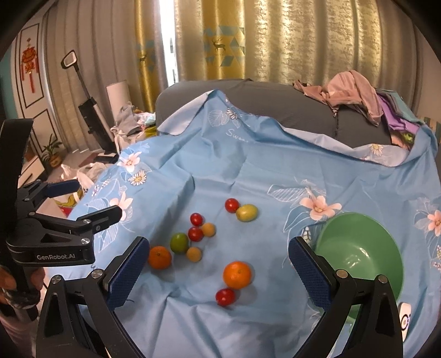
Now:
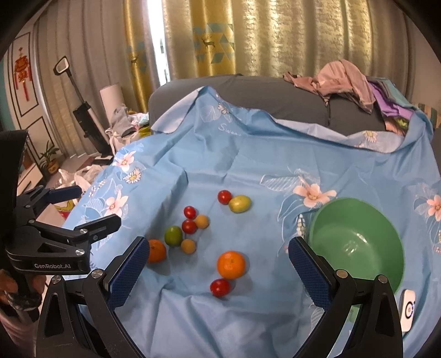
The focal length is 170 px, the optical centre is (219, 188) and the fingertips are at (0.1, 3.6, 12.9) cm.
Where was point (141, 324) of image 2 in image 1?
[145, 331]
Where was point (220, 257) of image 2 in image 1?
[226, 267]
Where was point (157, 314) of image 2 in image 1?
[161, 322]
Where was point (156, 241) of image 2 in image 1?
[162, 248]
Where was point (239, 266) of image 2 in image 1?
[245, 277]
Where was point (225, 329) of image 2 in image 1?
[228, 338]
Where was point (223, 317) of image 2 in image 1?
[227, 326]
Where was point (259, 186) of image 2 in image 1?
[267, 196]
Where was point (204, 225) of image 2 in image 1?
[211, 234]
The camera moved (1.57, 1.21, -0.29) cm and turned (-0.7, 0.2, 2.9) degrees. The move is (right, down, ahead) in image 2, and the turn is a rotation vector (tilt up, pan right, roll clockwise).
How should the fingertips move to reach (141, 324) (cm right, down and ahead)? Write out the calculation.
Same point in image 1: (145, 331)
Lens distortion: too large to triangulate
Depth by eye ≈ 17.7 cm
Right of the camera ≈ -11.9 cm
Down from the camera ≈ 20.8 cm
Offset = (right, down, depth) - fingertips = (-11.9, 20.8, 17.7) - (0.1, 3.6, 12.9) = (-12.0, 17.2, 4.8) cm
Between the fingers? no
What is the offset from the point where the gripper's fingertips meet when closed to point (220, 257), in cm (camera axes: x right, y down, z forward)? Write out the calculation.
Same point in image 1: (226, 267)
Lens distortion: small
Corrected for the turn = (226, 267) rotated by (0.7, -0.2, -2.9) degrees = (229, 264)
Disparity in x = 229 - 220 = 9 px, too small to triangulate
Depth by eye ≈ 24.9 cm
Right of the camera ≈ 0.1 cm
Down from the camera ≈ 10.7 cm
Offset = (right, down, depth) - fingertips = (0.1, 10.7, 24.9) - (0.1, 3.6, 12.9) = (0.0, 7.1, 12.0) cm
Between the fingers? no
